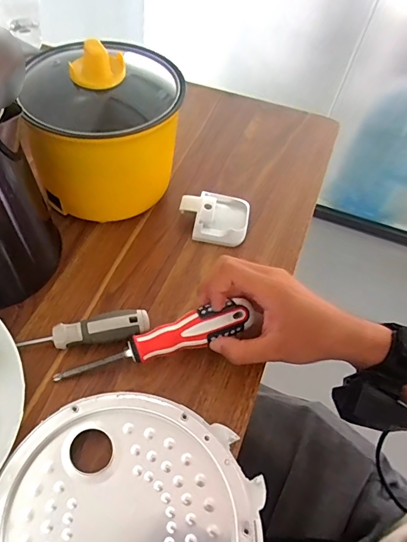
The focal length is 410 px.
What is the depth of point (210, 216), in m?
0.464
